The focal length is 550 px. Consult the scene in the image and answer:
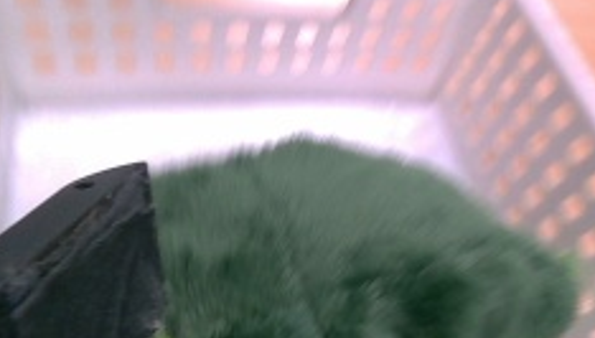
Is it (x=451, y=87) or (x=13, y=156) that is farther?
(x=451, y=87)

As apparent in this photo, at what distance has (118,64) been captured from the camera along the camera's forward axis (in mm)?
237

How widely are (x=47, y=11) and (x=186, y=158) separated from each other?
74 millimetres

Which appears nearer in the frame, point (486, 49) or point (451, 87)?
point (486, 49)

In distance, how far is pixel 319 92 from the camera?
0.269m

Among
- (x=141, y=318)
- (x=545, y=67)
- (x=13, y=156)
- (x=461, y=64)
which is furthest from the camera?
(x=461, y=64)

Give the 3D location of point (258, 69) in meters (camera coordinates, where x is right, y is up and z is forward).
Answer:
(-0.017, 0.044, 0.253)

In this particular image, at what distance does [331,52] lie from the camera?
253 mm

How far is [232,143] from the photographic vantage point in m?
0.248

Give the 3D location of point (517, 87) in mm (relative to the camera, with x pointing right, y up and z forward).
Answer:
(91, 34, 219)

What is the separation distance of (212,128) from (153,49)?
1.61 inches

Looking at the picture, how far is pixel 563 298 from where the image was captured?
16.7 centimetres

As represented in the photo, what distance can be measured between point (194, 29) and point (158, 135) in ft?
0.157

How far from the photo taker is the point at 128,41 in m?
0.230

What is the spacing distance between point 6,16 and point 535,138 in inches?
7.95

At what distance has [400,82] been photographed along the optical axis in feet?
0.892

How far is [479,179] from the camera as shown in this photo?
0.810 ft

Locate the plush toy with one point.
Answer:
(336, 290)
